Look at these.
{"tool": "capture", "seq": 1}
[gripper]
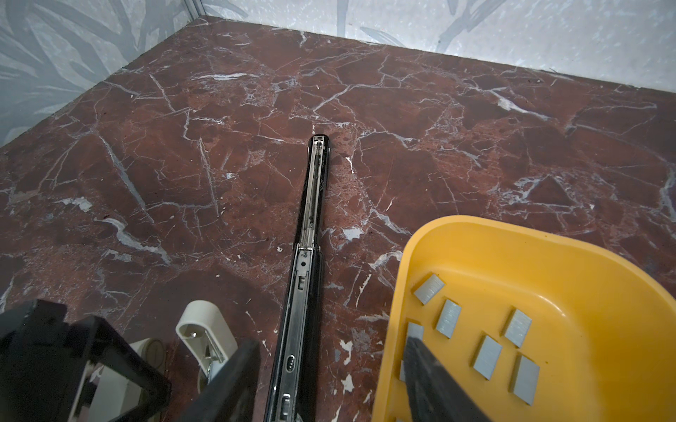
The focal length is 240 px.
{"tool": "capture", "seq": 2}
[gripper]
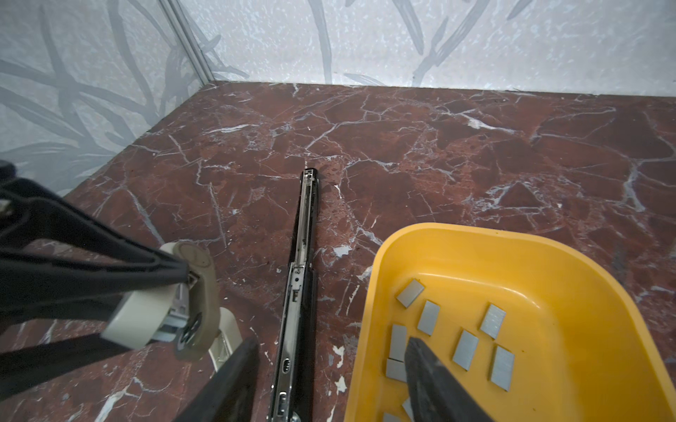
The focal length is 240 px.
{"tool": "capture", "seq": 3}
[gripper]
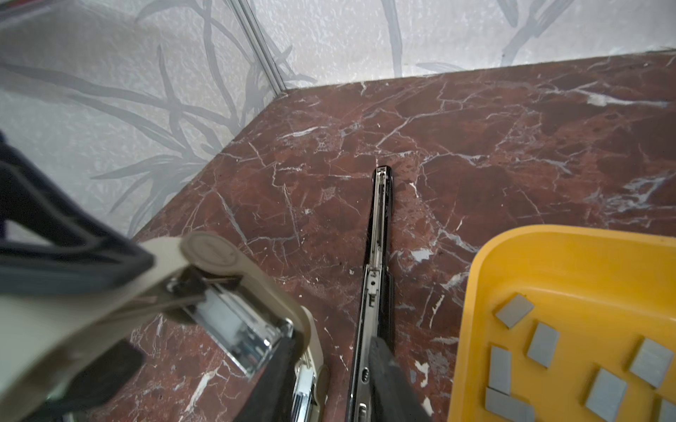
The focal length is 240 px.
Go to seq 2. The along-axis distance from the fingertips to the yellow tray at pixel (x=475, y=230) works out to 109 mm.
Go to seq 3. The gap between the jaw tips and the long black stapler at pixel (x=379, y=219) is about 189 mm.
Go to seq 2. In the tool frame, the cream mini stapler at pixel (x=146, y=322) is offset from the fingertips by 74 mm left, 5 mm up and 8 mm forward.
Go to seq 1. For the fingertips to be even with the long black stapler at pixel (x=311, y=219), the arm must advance 144 mm.
